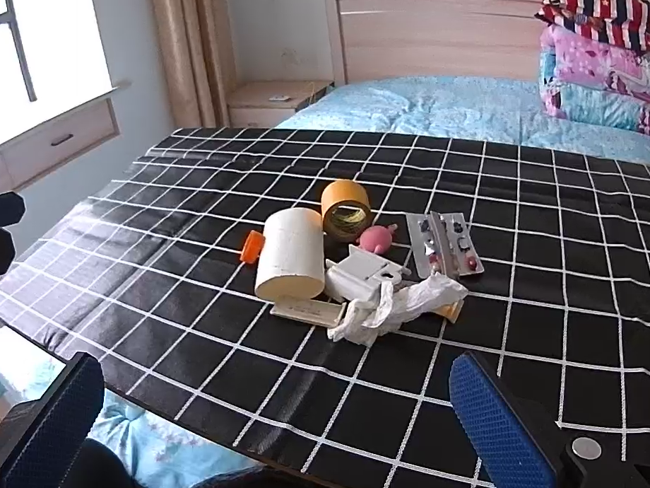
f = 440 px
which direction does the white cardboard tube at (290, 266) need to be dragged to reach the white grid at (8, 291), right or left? left
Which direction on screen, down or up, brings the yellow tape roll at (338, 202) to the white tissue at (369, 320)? down
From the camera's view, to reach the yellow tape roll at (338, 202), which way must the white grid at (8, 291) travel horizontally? right
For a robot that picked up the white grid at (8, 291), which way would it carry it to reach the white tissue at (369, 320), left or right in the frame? right
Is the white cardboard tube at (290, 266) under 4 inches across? yes
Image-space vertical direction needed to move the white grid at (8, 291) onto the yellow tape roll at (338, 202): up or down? up
